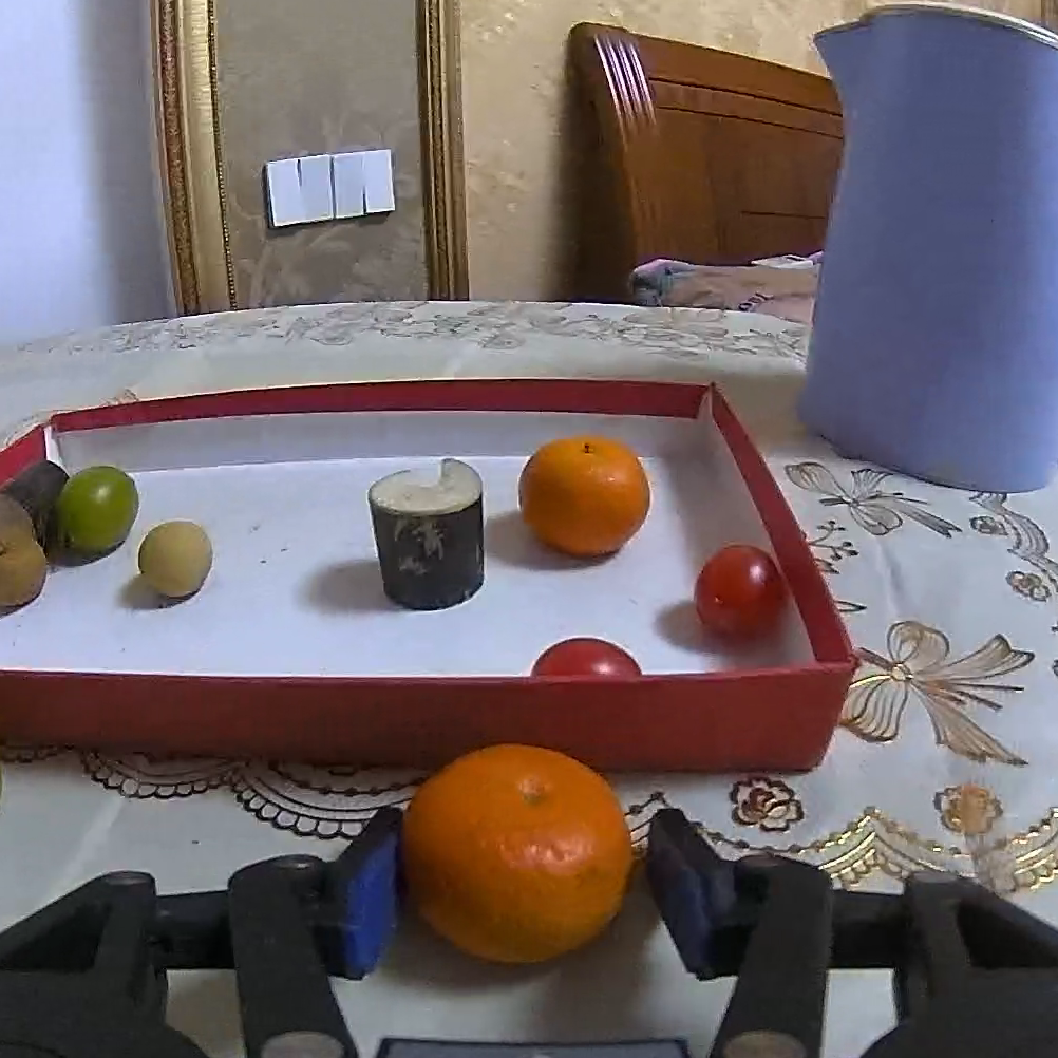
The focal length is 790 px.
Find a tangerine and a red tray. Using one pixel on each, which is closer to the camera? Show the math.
Tangerine: at (516, 841), depth ~ 11.9 cm
Red tray: at (305, 636), depth ~ 23.3 cm
Compare the depths: 11.9 < 23.3
Answer: tangerine
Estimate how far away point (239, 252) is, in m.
0.86
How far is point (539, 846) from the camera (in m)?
0.12
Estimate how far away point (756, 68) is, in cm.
112.7
